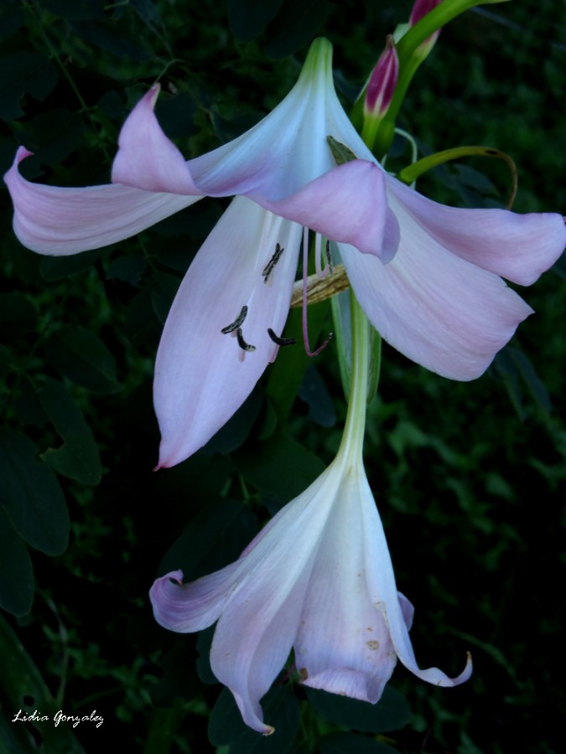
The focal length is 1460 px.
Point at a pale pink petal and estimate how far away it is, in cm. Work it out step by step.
Position in the image: (212, 307)
Edge pixels: (164, 466), (267, 212)
Span in the image = √((267 - 164)² + (466 - 212)²) = 274 px
Real span ≈ 7.8 cm
Distance = focal length × real span / span in the image = 1460 × 7.8 / 274 = 41.6 cm
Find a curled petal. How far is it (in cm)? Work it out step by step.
Position in the image: (308, 205)
Edge pixels: (120, 142), (386, 213)
Span in the image = √((386 - 120)² + (213 - 142)²) = 275 px
Real span ≈ 6.3 cm
Distance = focal length × real span / span in the image = 1460 × 6.3 / 275 = 33.4 cm
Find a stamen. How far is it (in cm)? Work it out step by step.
Position in the image: (304, 300)
Edge pixels: (304, 229), (311, 357)
Span in the image = √((311 - 304)² + (357 - 229)²) = 128 px
Real span ≈ 3.9 cm
Distance = focal length × real span / span in the image = 1460 × 3.9 / 128 = 44.5 cm
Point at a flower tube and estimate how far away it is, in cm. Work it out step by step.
Position in the image: (308, 588)
Edge pixels: (251, 725), (365, 320)
Span in the image = √((365 - 251)² + (725 - 320)²) = 421 px
Real span ≈ 11.7 cm
Distance = focal length × real span / span in the image = 1460 × 11.7 / 421 = 40.6 cm
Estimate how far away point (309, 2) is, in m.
0.473
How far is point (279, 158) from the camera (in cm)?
38.0
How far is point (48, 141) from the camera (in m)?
0.486
